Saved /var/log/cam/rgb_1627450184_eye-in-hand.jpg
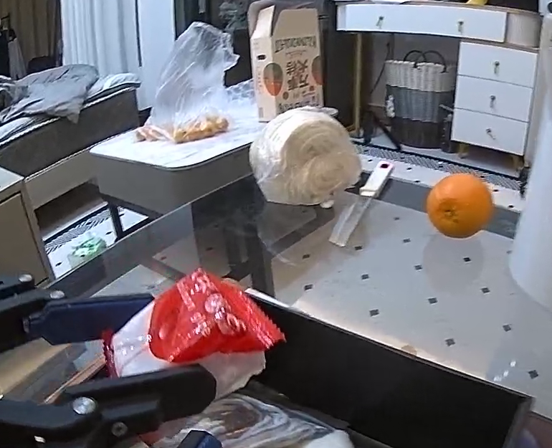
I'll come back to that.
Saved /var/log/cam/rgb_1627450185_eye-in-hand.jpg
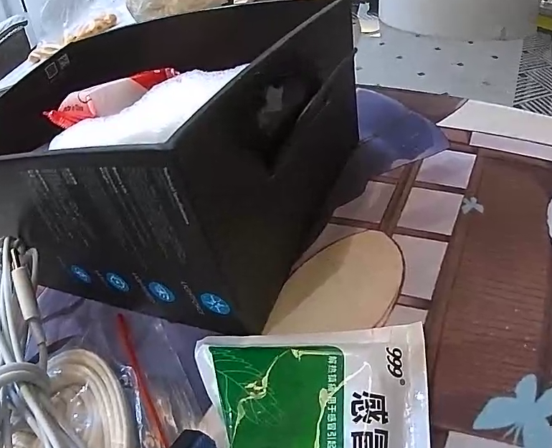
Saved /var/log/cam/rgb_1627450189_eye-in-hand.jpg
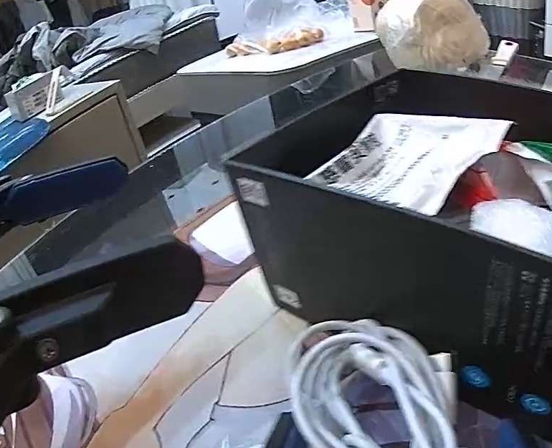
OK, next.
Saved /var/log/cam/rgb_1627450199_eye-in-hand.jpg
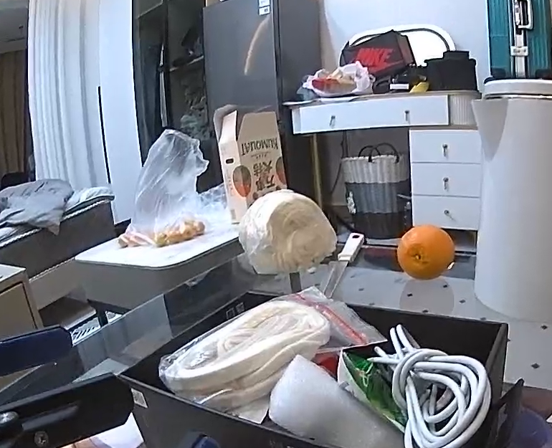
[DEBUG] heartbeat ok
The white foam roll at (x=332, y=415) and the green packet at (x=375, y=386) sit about 0.9 inches from each other.
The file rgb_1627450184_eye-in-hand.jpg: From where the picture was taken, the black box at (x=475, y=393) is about 6.1 inches away.
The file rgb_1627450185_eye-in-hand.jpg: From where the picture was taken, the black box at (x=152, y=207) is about 4.3 inches away.
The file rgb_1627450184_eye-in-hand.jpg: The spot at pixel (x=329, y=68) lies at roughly 87.5 inches from the camera.
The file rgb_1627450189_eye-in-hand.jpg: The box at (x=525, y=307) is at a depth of 3.5 inches.
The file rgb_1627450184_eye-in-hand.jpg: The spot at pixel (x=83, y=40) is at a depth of 122.7 inches.
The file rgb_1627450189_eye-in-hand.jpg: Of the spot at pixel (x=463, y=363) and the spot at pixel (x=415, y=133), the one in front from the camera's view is the spot at pixel (x=463, y=363).
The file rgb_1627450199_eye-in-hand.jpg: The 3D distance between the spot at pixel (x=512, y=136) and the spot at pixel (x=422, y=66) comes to 74.4 inches.
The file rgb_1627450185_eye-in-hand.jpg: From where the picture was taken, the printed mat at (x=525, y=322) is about 4.7 inches away.
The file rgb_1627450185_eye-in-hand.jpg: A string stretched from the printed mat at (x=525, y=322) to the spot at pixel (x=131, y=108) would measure 6.2 inches.
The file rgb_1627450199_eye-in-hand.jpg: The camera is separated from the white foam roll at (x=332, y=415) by 6.5 inches.
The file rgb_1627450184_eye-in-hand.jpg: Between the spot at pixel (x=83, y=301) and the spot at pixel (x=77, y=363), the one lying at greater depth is the spot at pixel (x=77, y=363).
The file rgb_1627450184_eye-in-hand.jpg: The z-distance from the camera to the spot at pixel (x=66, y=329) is 6.7 inches.
